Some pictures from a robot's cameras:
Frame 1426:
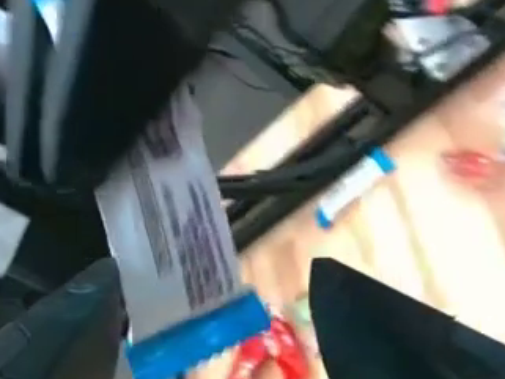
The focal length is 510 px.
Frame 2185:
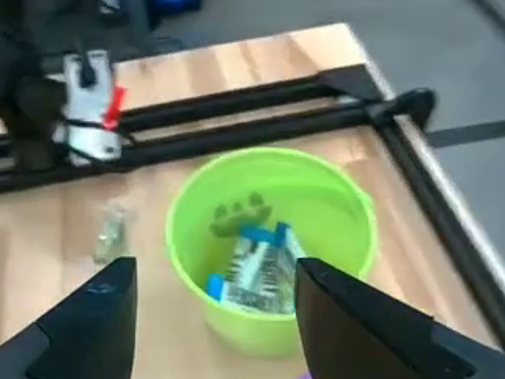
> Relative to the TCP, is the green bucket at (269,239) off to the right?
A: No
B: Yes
B
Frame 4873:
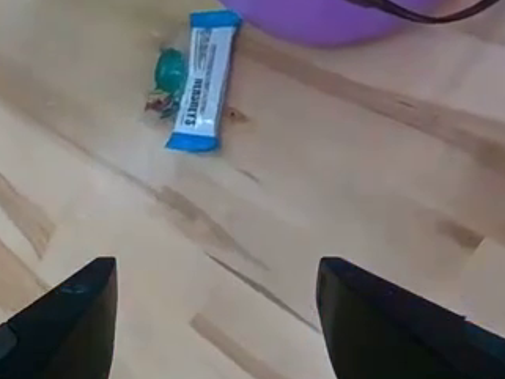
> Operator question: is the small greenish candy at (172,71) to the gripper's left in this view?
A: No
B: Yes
B
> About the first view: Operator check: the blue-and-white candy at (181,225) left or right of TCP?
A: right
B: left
B
